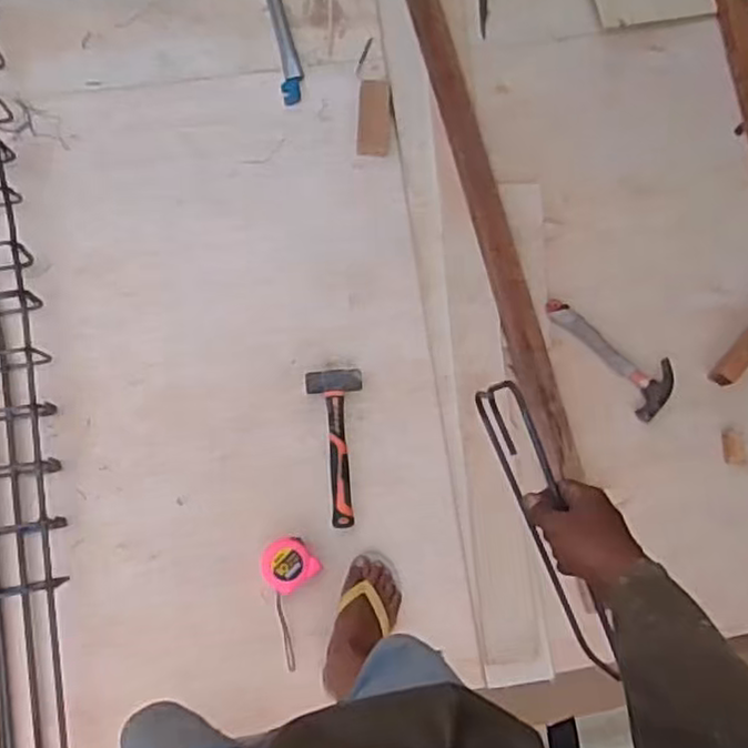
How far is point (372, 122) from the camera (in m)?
1.561
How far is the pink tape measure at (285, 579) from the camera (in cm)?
136.4
